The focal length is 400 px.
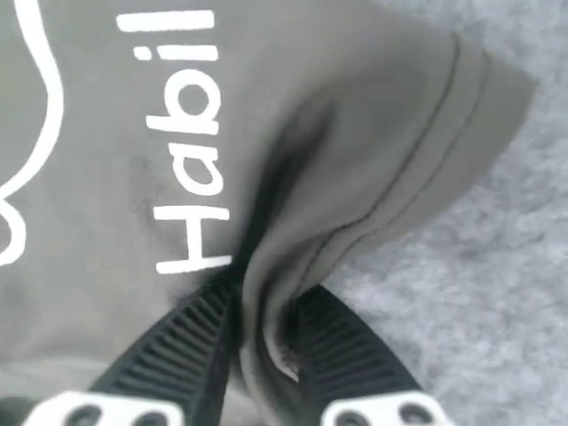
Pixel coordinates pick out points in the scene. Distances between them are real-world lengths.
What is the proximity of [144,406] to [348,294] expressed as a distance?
66 mm

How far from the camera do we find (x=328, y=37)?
86mm

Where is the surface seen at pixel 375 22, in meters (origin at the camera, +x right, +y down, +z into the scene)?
(0.017, -0.040, 0.084)

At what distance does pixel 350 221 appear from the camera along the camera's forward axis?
104 millimetres

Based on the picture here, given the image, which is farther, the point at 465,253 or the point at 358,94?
the point at 465,253

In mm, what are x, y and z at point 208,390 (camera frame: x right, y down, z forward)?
(-18, 38, 86)

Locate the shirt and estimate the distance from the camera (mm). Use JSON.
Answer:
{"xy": [337, 160], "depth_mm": 99}

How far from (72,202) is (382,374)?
0.301ft

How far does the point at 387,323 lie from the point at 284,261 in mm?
42

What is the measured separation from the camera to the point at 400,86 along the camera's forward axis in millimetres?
90

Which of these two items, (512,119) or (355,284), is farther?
(355,284)

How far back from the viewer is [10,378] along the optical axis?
0.450ft

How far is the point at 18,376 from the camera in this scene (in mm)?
137

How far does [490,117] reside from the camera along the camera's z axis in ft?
0.300

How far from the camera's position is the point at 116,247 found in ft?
0.385

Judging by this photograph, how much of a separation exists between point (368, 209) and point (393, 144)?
0.017 metres

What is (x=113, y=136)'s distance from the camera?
10.2 centimetres
